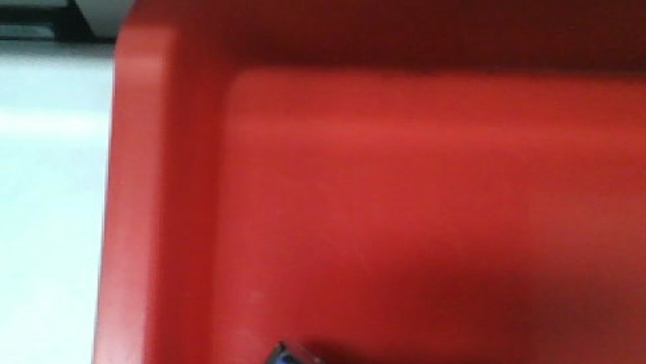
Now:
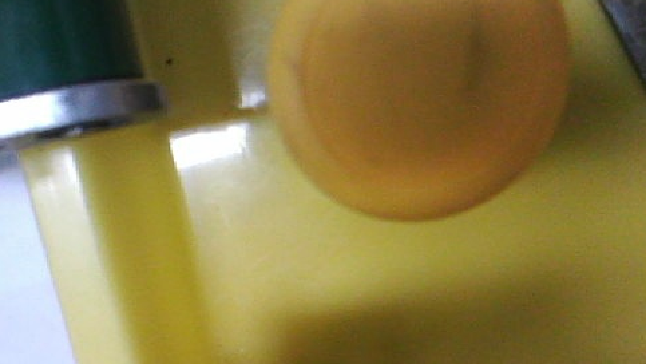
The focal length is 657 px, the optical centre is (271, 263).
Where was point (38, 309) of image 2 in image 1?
out of view
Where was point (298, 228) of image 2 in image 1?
out of view
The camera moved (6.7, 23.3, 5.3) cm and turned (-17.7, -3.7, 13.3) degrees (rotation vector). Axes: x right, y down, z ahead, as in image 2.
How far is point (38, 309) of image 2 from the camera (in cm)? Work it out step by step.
Same point in image 1: out of view, so can't triangulate
Depth ≈ 18.1 cm
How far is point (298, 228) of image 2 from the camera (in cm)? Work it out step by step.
Same point in image 1: out of view, so can't triangulate
Depth ≈ 16.8 cm
